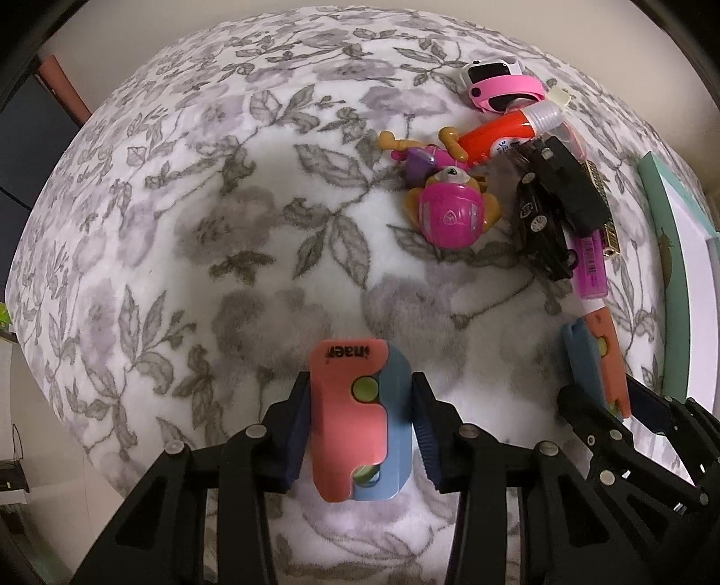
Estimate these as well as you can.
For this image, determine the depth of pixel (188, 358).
12.9cm

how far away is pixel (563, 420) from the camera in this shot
11.5cm

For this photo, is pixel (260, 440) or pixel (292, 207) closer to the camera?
pixel (260, 440)

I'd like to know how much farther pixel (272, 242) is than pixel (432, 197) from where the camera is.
3.2cm

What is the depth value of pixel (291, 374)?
12.6cm

